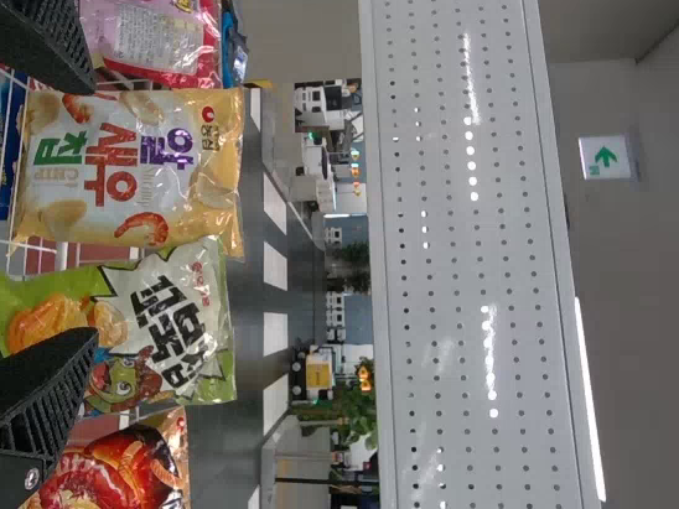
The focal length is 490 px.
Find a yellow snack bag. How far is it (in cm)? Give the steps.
Position in the image: (128, 169)
Edge pixels: (22, 164), (239, 171)
Span in pixels = √((239 − 22)² + (171 − 164)²) = 217 px
Physical span ≈ 21.0 cm
Distance = focal length × physical span ÷ span in pixels = 490 × 21.0 ÷ 217 = 47.4 cm
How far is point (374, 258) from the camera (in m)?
0.491
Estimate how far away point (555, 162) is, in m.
0.486
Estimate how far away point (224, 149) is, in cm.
50.7
